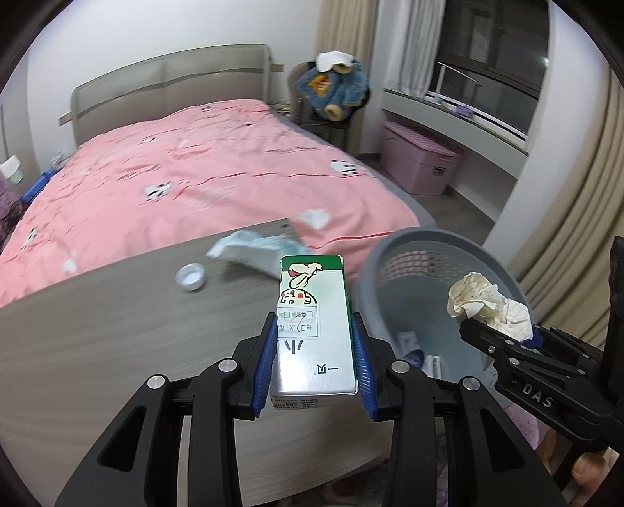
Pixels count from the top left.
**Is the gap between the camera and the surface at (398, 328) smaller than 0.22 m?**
no

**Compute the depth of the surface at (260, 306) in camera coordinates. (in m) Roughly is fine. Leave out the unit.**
0.24

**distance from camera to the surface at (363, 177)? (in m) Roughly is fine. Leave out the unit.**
0.68

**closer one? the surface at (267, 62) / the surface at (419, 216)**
surface at (419, 216)

